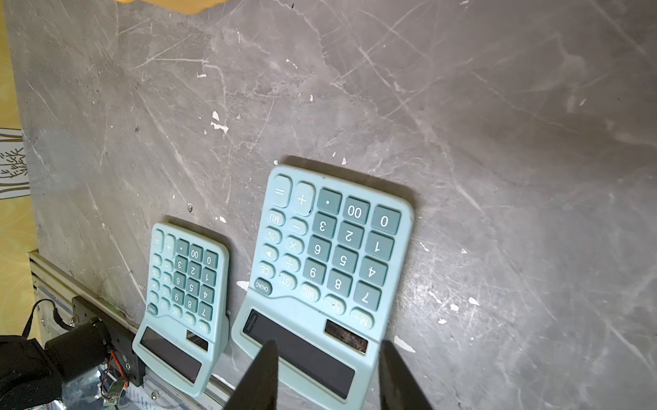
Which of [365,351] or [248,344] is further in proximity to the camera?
[248,344]

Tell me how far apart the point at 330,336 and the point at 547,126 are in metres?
0.19

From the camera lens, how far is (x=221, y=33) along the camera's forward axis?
24.8 cm

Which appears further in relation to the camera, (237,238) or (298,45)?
(237,238)

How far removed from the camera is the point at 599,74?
143 millimetres

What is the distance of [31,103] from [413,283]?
672 millimetres

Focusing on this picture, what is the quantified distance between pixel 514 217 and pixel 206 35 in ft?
0.94

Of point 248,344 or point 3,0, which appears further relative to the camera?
point 3,0

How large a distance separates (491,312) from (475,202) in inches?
2.64

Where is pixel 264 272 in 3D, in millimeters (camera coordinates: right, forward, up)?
(-54, 236, -52)

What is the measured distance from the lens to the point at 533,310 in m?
0.17

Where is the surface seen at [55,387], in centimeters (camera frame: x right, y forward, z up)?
(-35.6, 36.5, -22.1)

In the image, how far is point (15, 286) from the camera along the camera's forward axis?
22.59 inches

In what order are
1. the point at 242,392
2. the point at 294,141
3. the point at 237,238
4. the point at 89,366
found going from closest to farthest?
the point at 242,392
the point at 294,141
the point at 237,238
the point at 89,366

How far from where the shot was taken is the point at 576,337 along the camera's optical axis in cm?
16.7

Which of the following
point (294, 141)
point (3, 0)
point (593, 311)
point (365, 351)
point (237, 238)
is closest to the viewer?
point (593, 311)

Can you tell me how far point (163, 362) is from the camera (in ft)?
1.01

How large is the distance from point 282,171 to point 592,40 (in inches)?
7.75

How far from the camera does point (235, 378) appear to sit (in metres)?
0.32

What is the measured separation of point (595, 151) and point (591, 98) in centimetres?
2.6

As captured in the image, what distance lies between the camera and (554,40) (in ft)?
0.49

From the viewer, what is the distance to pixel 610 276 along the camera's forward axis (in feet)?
0.51

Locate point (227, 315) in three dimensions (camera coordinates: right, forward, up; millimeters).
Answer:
(-111, 307, -112)
